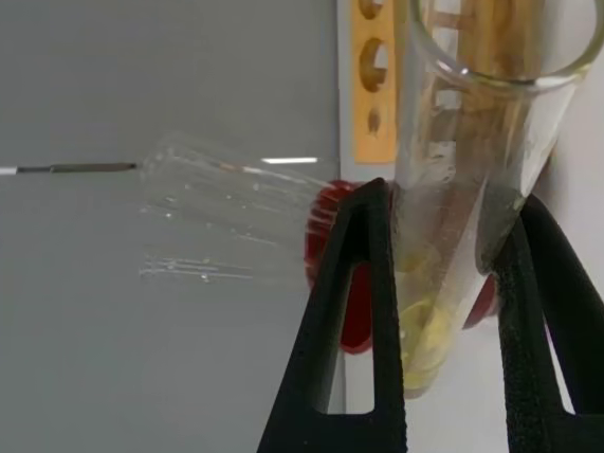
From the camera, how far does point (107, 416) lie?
47.7cm

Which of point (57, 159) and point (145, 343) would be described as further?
point (145, 343)

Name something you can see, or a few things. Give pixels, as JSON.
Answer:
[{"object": "tube", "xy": [477, 127]}]

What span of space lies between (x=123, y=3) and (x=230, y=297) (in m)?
0.209

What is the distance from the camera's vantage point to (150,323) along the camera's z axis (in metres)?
0.480

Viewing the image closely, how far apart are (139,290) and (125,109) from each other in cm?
12.0

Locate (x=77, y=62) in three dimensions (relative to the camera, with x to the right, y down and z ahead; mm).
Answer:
(-137, -101, 440)

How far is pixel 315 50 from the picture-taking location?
503 mm

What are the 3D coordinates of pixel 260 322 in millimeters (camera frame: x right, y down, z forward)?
(-29, 71, 514)

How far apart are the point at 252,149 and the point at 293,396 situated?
415 mm

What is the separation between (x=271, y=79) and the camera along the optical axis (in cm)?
49.2

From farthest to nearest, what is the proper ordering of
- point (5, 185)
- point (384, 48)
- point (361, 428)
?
1. point (5, 185)
2. point (384, 48)
3. point (361, 428)

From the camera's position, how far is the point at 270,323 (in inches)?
20.32

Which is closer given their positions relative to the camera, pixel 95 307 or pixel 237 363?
pixel 95 307

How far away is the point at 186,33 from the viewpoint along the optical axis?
0.464 metres

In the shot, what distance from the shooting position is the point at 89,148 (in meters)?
0.449

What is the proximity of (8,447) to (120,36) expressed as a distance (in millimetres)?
270

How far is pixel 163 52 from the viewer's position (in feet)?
1.508
